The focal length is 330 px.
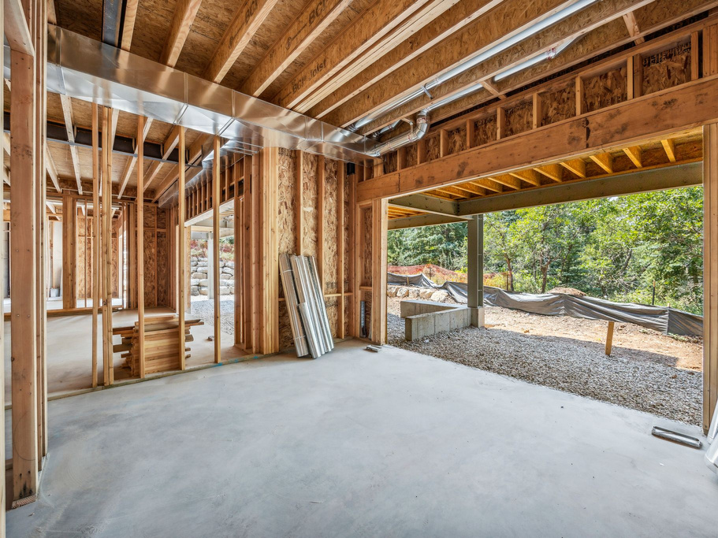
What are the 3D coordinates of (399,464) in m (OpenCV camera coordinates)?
(0.29, 1.36, 2.28)

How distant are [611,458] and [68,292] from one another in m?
11.5

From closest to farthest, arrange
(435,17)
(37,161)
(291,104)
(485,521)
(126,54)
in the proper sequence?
(485,521)
(37,161)
(435,17)
(126,54)
(291,104)

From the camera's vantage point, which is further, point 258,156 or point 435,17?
point 258,156

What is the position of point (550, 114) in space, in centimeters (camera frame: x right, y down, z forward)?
(211, -170, 354)

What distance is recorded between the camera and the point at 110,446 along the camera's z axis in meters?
2.58

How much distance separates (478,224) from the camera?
7901 mm

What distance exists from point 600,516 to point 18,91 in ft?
13.4

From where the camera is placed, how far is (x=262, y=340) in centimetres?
501

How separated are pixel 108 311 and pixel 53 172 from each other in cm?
545

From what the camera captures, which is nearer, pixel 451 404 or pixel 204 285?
pixel 451 404

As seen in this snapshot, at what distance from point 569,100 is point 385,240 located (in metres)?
3.17

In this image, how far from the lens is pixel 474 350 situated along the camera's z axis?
5524 millimetres

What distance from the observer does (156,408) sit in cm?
322

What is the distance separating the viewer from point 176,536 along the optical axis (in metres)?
1.72

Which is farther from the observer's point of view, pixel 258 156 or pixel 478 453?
pixel 258 156

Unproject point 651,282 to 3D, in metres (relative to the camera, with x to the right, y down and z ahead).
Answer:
(9.56, 0.44, 10.38)

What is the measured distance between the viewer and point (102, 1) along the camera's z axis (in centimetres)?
299

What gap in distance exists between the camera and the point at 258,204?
5.19m

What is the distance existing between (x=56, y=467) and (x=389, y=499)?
7.41 ft

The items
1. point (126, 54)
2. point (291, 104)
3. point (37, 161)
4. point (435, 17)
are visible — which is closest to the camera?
point (37, 161)

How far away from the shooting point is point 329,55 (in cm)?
341

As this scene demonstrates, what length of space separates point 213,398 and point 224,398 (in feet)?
0.35
